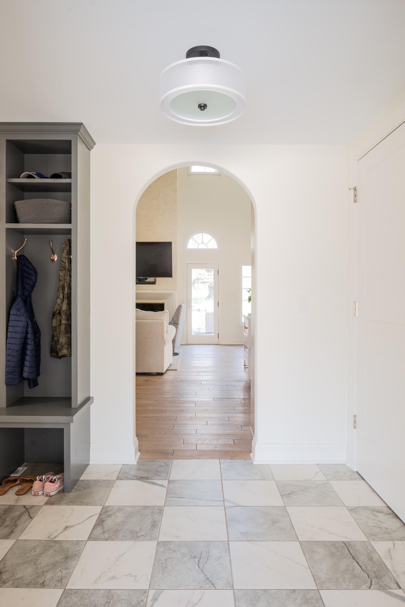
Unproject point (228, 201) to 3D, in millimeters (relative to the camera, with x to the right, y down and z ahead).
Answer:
(630, -2479, 8859)

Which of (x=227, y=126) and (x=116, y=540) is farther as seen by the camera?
(x=227, y=126)

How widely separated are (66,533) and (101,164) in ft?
7.52

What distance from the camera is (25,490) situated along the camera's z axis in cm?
220

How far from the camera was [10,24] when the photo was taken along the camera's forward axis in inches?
57.6

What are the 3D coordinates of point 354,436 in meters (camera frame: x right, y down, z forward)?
(1.05, 0.92, 2.50)

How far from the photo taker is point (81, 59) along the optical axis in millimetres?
1688

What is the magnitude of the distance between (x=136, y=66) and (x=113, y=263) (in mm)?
1258

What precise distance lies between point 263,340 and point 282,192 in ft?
3.53

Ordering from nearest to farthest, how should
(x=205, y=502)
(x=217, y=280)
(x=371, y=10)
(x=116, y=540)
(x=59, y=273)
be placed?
(x=371, y=10) < (x=116, y=540) < (x=205, y=502) < (x=59, y=273) < (x=217, y=280)

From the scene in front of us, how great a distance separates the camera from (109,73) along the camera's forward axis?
179 centimetres

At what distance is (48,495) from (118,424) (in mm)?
607

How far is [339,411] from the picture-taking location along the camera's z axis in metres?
2.61

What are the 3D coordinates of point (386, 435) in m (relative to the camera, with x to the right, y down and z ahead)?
(1.06, 0.76, 2.09)

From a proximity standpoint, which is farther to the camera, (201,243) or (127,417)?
(201,243)

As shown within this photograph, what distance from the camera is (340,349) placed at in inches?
103

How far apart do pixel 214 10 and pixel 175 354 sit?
6077 mm

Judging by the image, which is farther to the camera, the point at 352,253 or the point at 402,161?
the point at 352,253

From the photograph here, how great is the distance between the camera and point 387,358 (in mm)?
2092

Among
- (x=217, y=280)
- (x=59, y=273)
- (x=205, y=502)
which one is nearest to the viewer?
(x=205, y=502)

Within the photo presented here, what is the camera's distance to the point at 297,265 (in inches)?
103

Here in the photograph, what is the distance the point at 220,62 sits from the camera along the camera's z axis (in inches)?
54.2

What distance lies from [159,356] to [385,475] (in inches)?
144
